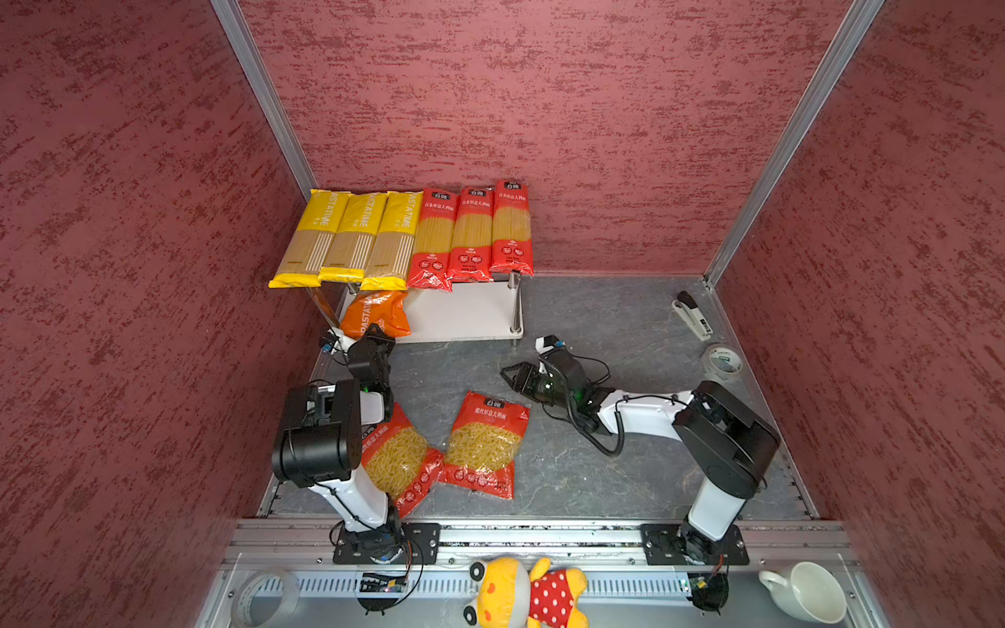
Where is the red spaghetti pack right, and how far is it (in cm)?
(511, 253), 75.6 cm
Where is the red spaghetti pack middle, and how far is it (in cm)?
(472, 248), 75.8 cm
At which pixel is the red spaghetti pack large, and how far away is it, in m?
(435, 228), 0.800 m
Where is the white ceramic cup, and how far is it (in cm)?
(807, 591), 70.1 cm
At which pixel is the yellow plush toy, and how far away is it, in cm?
(509, 592), 64.2 cm
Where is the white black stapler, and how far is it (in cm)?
(692, 316), 109.3 cm
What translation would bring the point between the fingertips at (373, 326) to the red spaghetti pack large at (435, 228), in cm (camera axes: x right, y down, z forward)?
18.3, -21.2, -14.4
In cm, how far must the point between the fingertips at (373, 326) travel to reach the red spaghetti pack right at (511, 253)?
42.1
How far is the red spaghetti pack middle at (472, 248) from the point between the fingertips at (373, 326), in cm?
36.4
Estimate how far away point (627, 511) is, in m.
0.801
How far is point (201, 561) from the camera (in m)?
0.684
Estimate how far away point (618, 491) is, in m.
0.827
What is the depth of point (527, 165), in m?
0.959
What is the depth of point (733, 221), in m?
1.105
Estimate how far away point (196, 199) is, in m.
0.669
